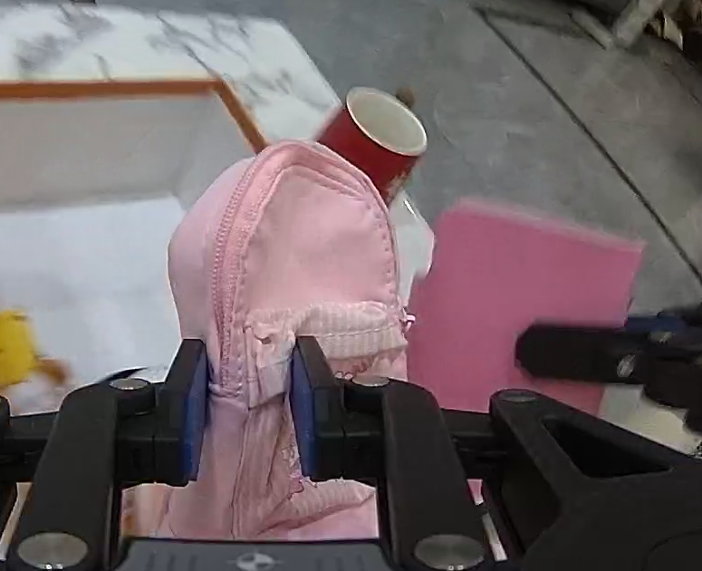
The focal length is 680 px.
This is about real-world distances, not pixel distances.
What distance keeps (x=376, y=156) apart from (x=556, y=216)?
1.282 metres

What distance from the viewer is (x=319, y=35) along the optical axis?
1707mm

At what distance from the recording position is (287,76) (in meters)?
0.721

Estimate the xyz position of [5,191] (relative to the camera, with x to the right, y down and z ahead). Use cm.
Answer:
(-23.8, -6.1, 42.2)

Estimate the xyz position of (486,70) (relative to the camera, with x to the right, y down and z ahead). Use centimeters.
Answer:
(45.9, -68.7, 210.8)

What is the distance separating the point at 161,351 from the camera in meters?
0.440

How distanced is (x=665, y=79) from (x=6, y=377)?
12.572 ft

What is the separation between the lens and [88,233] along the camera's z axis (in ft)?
1.511

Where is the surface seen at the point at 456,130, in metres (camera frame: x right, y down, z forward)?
(0.281, -0.397, 1.731)

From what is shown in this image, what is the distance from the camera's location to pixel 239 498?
0.143 metres

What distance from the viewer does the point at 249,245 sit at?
149 mm

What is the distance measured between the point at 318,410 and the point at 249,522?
0.160 feet

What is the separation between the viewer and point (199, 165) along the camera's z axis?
0.498 m

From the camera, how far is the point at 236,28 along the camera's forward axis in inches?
28.77

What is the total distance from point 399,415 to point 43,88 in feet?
1.184

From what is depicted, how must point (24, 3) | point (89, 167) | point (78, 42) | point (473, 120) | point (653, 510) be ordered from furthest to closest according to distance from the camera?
point (473, 120) → point (24, 3) → point (78, 42) → point (89, 167) → point (653, 510)

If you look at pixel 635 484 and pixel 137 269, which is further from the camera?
pixel 137 269

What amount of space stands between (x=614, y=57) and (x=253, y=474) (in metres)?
3.428

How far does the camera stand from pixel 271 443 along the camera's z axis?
0.145 meters

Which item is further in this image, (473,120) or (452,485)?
(473,120)

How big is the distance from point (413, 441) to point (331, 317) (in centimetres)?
7.1

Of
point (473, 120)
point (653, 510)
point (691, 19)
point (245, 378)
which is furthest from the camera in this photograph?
point (691, 19)
